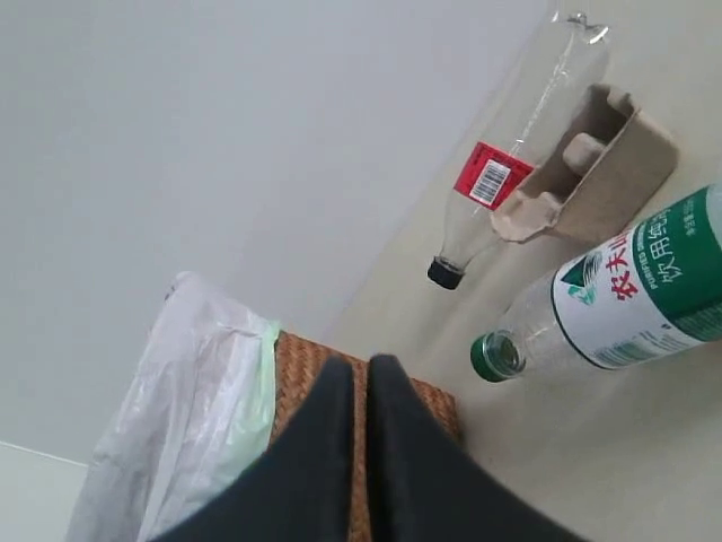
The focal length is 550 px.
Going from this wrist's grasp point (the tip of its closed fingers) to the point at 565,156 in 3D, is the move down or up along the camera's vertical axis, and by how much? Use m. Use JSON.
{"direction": "up", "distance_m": 0.093}

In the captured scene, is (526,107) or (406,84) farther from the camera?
(406,84)

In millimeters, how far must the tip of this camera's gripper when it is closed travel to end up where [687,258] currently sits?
188

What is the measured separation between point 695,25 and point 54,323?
2.875 ft

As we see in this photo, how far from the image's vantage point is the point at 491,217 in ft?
1.39

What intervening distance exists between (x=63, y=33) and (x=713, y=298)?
25.31 inches

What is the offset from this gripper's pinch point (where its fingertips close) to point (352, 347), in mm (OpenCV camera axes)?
(-9, 103, 634)

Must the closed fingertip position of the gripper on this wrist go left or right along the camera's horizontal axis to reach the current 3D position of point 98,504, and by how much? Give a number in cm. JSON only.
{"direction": "left", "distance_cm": 13.7}

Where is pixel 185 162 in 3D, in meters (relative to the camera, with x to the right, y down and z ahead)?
(-0.215, -0.106, 0.692)

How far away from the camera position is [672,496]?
26.7cm

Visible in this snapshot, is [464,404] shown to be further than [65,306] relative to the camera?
No

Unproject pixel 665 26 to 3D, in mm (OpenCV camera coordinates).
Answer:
(223, -161, 409)

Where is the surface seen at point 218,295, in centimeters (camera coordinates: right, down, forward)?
(-10.0, 3.4, 39.5)

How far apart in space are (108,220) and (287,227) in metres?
0.23

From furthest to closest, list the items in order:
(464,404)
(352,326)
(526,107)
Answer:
(352,326), (526,107), (464,404)

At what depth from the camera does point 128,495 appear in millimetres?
302

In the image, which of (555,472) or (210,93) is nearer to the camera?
(555,472)

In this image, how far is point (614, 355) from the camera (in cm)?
28.7

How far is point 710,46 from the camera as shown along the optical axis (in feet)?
1.18

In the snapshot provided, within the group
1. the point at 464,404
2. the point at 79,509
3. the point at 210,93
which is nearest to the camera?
the point at 79,509

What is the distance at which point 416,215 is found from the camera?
2.363 ft

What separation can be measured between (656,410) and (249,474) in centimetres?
28.3

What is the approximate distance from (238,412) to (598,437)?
21.3 centimetres

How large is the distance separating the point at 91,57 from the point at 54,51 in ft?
0.13

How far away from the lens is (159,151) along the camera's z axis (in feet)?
2.24

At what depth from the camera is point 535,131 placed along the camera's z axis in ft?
1.72

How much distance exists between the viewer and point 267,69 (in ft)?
2.06
